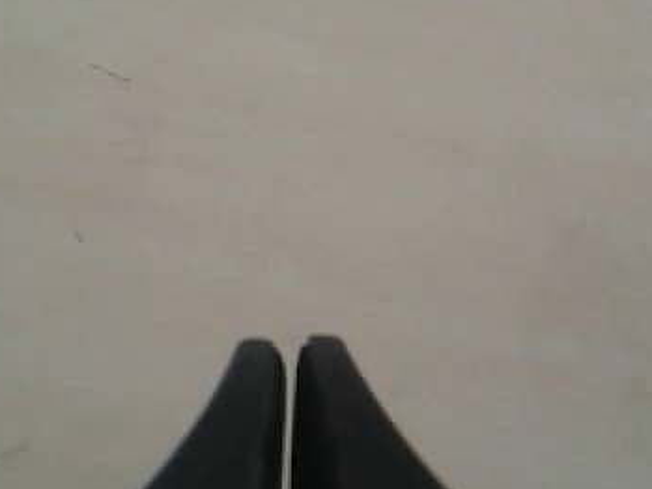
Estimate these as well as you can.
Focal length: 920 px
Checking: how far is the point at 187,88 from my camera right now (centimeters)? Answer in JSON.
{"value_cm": 46.1}
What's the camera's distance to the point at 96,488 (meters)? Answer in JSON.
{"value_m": 0.303}
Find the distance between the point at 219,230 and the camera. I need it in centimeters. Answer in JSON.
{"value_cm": 39.3}
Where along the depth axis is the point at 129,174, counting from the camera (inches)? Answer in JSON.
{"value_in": 16.1}
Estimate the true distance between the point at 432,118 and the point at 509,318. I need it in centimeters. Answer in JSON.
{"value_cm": 13.4}
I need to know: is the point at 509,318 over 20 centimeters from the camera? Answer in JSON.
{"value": true}
